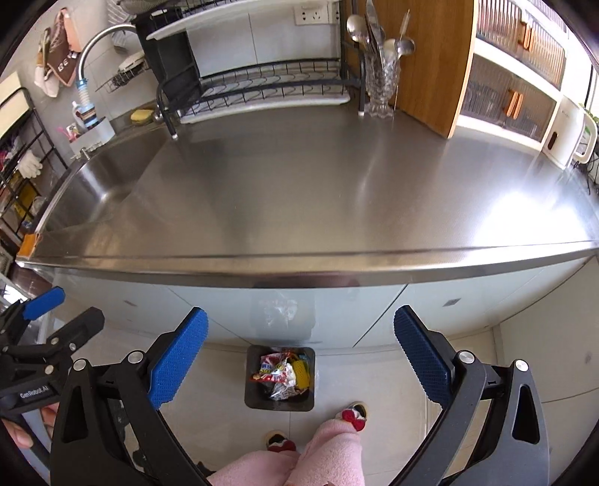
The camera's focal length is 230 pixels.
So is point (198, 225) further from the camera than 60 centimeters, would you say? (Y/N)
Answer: N
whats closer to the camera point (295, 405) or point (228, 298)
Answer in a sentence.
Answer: Of point (295, 405) and point (228, 298), nearest the camera position is point (228, 298).
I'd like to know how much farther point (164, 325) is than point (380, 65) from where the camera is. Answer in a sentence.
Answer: Along the optical axis, point (164, 325) is offset behind point (380, 65) by 35.8 centimeters.
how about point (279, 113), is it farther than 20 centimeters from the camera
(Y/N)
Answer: Y
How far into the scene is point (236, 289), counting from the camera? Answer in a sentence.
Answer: By my estimate, point (236, 289) is 31.2 centimeters from the camera.
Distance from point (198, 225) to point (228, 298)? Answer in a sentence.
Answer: Between point (228, 298) and point (198, 225), the distance is 13.5 centimeters.
